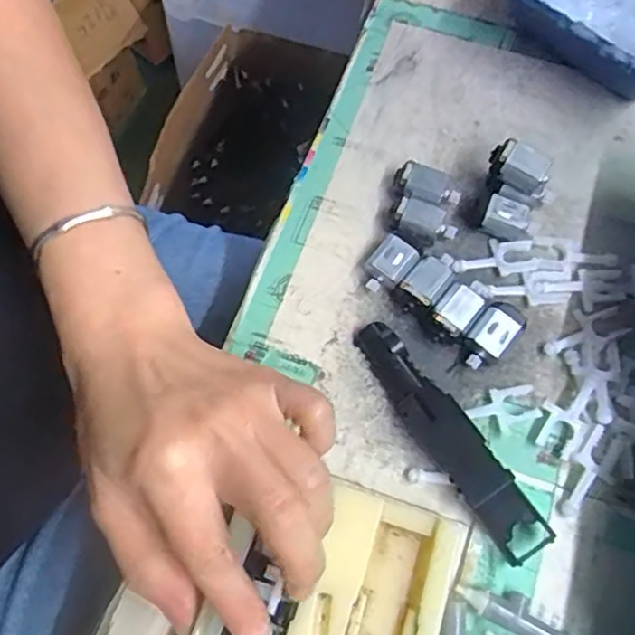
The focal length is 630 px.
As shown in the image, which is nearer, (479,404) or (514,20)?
(479,404)

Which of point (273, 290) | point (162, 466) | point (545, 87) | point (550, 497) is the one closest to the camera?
point (162, 466)

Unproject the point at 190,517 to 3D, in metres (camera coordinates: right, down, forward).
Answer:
(-0.043, 0.067, 0.211)

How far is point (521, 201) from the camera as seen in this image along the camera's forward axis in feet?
1.032

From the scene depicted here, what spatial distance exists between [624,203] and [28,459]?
329mm

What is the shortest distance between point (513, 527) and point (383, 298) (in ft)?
0.388

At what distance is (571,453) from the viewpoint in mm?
272

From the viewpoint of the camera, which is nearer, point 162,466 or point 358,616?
point 162,466

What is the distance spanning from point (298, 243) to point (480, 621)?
19.0 centimetres

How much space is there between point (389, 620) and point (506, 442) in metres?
0.092

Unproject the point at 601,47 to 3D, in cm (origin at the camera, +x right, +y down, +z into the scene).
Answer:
(14.3, -13.6, 31.6)

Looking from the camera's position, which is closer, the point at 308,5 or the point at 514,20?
the point at 514,20

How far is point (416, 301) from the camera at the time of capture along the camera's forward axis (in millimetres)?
294

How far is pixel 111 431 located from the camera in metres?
0.226

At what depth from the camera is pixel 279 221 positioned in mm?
326

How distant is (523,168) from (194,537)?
22.2 cm

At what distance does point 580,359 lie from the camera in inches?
11.49

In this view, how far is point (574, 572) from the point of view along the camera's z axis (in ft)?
0.859

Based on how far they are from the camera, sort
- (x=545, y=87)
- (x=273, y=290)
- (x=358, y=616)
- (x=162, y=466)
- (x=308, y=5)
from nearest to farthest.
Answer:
(x=162, y=466) < (x=358, y=616) < (x=273, y=290) < (x=545, y=87) < (x=308, y=5)

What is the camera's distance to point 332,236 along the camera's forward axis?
1.054 feet

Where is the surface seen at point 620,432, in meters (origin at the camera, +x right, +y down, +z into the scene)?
(0.133, 0.051, 0.277)

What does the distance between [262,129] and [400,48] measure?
463mm

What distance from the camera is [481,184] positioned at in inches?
12.94
